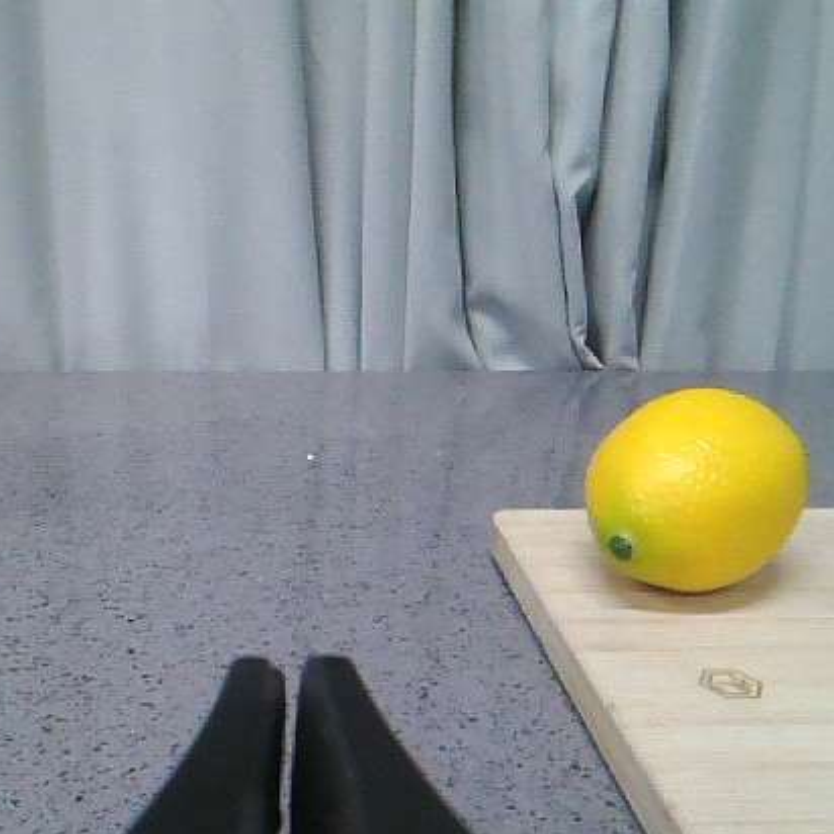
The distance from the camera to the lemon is 32 centimeters.
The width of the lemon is 7 centimeters.
